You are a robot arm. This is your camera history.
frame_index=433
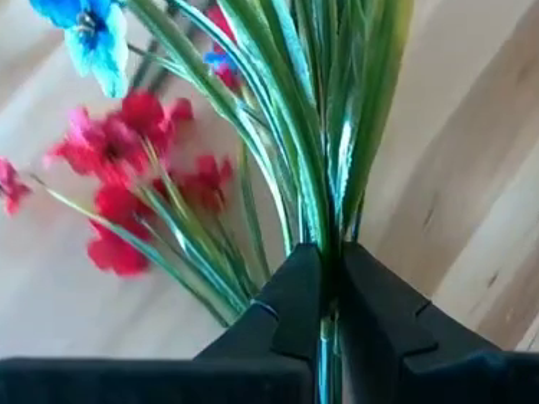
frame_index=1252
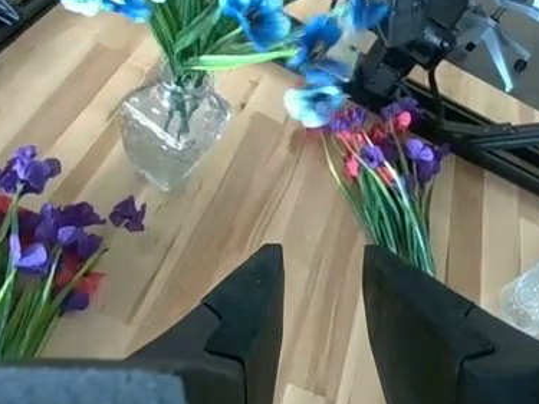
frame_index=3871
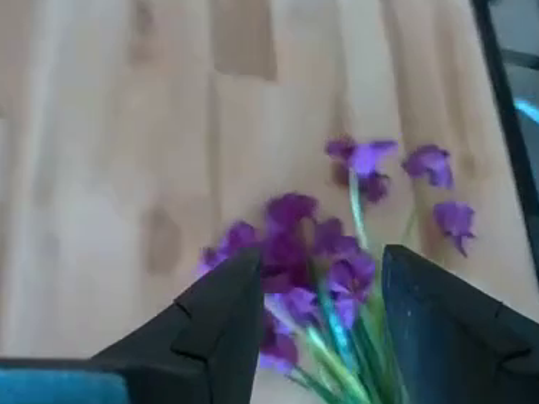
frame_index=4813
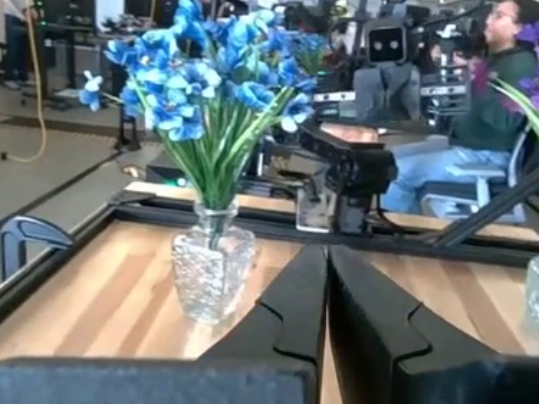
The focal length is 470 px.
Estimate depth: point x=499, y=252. 693 millimeters.
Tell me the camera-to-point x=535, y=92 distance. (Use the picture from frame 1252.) 2295 millimeters.
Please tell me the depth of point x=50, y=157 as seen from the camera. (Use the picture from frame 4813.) 3909 millimeters.
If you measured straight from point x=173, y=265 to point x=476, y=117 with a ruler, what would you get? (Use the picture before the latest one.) 247 millimeters.
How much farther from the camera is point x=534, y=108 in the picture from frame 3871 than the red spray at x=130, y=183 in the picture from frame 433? 1314 millimeters.
